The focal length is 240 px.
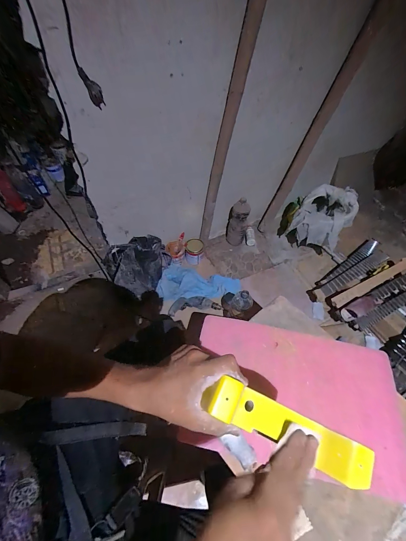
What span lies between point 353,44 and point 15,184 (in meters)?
1.89

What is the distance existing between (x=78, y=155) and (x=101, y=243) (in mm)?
682

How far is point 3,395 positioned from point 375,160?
202.2cm

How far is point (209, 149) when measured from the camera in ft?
3.04

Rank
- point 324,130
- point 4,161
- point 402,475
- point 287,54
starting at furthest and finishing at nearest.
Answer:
point 4,161 → point 324,130 → point 287,54 → point 402,475

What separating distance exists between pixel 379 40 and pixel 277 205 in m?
0.76

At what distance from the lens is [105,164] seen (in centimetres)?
87.0

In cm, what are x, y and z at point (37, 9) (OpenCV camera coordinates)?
(-40.2, -63.5, 58.5)

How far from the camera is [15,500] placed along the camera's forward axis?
11.40 inches

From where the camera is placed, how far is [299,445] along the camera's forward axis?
0.28m

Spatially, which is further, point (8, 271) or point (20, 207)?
point (20, 207)

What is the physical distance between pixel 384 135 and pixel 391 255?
66.6 cm

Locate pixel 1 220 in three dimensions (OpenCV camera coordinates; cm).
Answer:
(-118.2, -29.5, 140.9)

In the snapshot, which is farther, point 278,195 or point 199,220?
point 278,195

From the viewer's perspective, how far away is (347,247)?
1.52m

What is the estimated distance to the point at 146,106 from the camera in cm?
100.0

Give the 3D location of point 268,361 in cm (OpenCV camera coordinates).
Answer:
(18.4, 25.5, 67.6)

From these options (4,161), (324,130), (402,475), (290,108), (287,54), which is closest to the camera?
(402,475)

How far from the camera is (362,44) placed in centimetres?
88.2

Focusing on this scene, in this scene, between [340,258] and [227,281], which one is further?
[340,258]

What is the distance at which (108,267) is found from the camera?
1.04m

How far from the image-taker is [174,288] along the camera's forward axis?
1215 millimetres

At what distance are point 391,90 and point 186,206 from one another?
1069 millimetres
